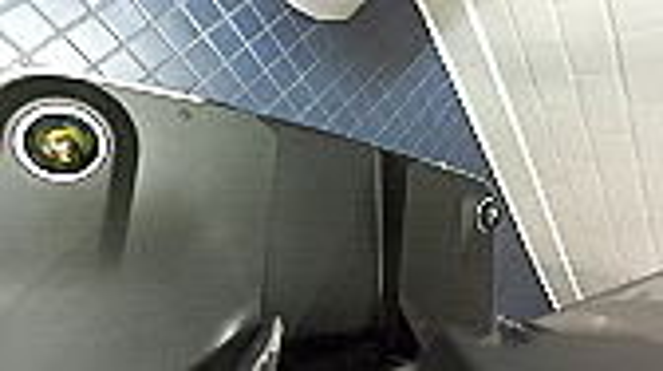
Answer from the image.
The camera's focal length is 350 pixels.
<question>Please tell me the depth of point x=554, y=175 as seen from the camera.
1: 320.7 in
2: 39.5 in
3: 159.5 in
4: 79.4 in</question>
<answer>2: 39.5 in</answer>
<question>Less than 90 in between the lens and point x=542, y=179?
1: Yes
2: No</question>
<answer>1: Yes</answer>
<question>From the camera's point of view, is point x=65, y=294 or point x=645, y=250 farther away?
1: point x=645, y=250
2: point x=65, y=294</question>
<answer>1: point x=645, y=250</answer>
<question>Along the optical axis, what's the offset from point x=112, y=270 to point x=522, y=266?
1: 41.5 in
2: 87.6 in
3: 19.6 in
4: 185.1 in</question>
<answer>1: 41.5 in</answer>
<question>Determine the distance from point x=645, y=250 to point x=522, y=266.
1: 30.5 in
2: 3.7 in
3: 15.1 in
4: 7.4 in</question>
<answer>3: 15.1 in</answer>
